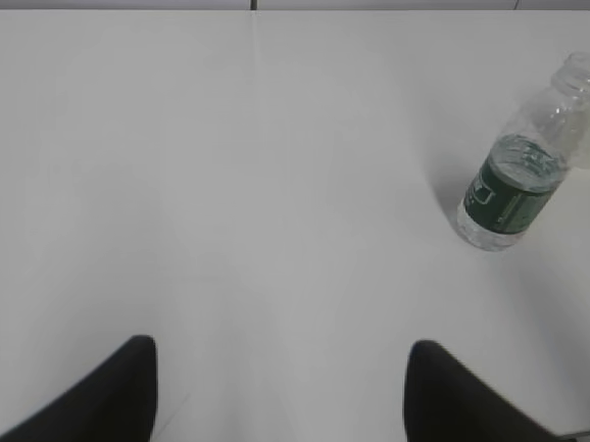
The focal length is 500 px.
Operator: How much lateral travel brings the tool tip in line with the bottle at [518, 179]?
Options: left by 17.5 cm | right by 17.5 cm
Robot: right by 17.5 cm
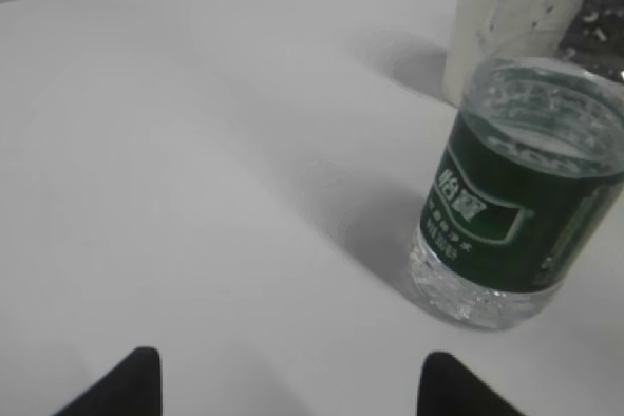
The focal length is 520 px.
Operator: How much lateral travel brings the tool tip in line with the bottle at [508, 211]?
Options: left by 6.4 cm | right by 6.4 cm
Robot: right by 6.4 cm
